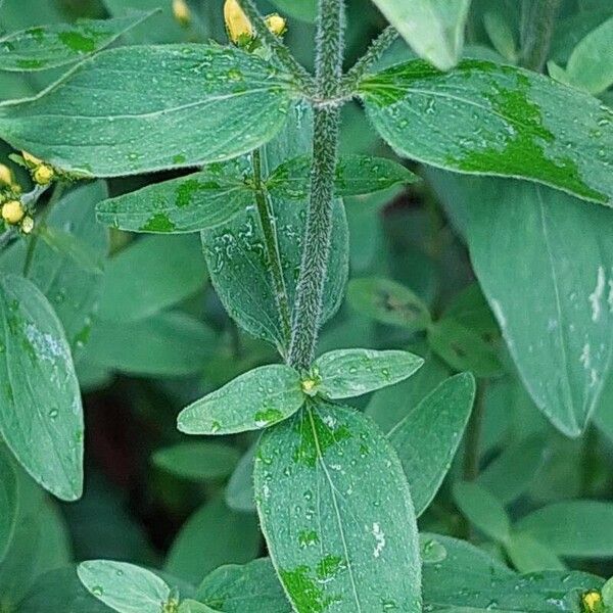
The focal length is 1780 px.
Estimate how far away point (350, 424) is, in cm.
25.1
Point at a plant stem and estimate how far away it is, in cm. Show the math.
Pixel: (271, 247)
Endpoints: (254, 151), (285, 349)
Span in pixels = sqrt((285 - 254)^2 + (349 - 151)^2) = 200 px
True span: about 3.0 cm
Distance from the camera = focal length * true span / span in pixels = 1780 * 3.0 / 200 = 26.7 cm
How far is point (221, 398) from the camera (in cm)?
24.3
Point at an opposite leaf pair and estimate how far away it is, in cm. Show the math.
Pixel: (294, 390)
Endpoints: (178, 423), (417, 356)
Span in pixels = sqrt((417 - 178)^2 + (423 - 356)^2) = 248 px
True span: about 3.5 cm
Distance from the camera = focal length * true span / span in pixels = 1780 * 3.5 / 248 = 25.1 cm
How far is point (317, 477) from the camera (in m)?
0.247
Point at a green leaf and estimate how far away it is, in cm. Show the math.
Pixel: (250, 253)
Endpoints: (254, 335), (308, 108)
Span in pixels = sqrt((308 - 254)^2 + (335 - 108)^2) = 233 px
True span: about 3.5 cm
Distance from the camera = focal length * true span / span in pixels = 1780 * 3.5 / 233 = 26.7 cm
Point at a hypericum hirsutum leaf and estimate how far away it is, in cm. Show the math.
Pixel: (182, 201)
Endpoints: (98, 220), (249, 189)
Span in pixels = sqrt((249 - 98)^2 + (220 - 189)^2) = 154 px
True span: about 2.2 cm
Distance from the camera = focal length * true span / span in pixels = 1780 * 2.2 / 154 = 25.4 cm
